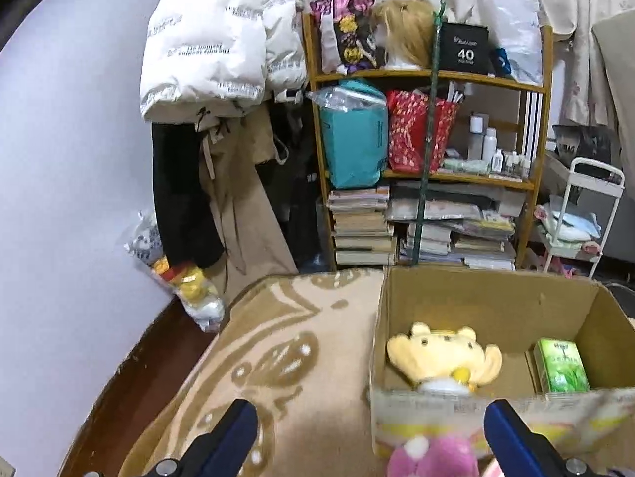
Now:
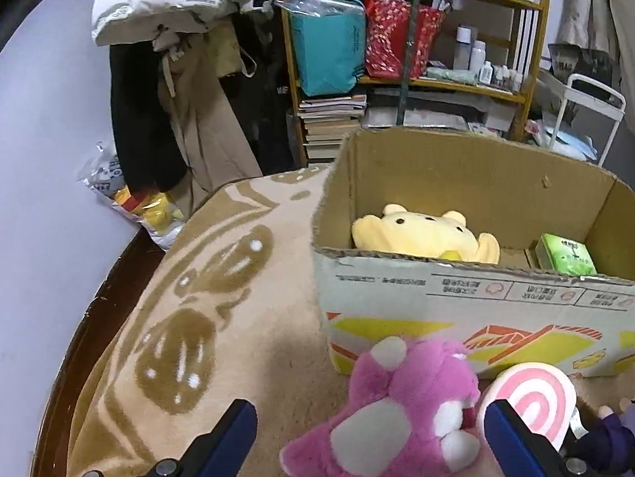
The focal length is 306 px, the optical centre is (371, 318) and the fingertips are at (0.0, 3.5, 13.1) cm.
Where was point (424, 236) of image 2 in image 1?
[442, 356]
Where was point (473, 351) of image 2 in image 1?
[474, 445]
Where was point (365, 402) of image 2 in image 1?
out of view
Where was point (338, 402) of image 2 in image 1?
out of view
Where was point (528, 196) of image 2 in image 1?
[527, 310]
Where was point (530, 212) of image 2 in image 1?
[529, 322]
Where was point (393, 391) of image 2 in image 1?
[419, 471]
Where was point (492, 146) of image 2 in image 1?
[498, 276]
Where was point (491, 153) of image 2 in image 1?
[496, 282]
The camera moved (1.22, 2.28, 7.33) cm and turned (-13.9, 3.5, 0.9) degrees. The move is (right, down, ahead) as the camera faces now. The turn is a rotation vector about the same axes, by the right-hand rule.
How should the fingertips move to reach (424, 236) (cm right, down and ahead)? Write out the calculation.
In image 1: (442, 356)
Lens distortion: too large to triangulate
Estimated depth: about 21.1 cm
Right of the camera: about 3.8 cm
Down from the camera: about -5.9 cm
From the fingertips = (right, down, depth) - fingertips = (3.8, -5.9, 21.1) - (0.0, 3.5, 13.1) = (3.8, -9.4, 8.0) cm
Would the fingertips close on that exact spot? no
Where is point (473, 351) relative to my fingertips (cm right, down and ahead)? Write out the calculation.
In image 1: (474, 445)
Lens distortion: too large to triangulate
Estimated depth: about 16.4 cm
Right of the camera: about 5.7 cm
Down from the camera: about 1.9 cm
From the fingertips = (right, down, depth) - fingertips = (5.7, 1.9, 16.4) - (0.0, 3.5, 13.1) = (5.7, -1.6, 3.3) cm
Would the fingertips close on that exact spot? no
